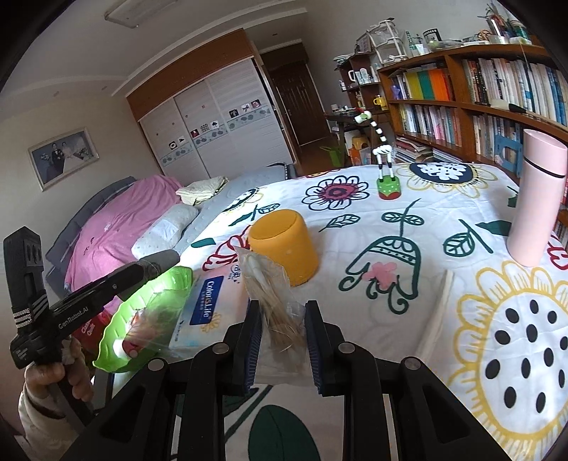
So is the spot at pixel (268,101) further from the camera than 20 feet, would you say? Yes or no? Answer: no
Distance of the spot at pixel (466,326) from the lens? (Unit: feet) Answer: Estimated at 0.5 feet.
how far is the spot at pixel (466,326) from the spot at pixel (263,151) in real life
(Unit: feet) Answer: approx 11.8 feet
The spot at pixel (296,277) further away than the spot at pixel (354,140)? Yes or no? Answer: no
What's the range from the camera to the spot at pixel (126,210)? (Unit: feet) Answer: 5.0 feet from the camera.
